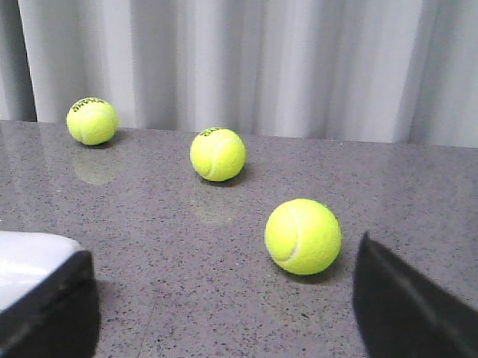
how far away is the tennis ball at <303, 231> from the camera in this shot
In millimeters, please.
It's about 375 millimeters away.
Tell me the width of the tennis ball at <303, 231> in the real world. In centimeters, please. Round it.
Best guess: 7 centimeters.
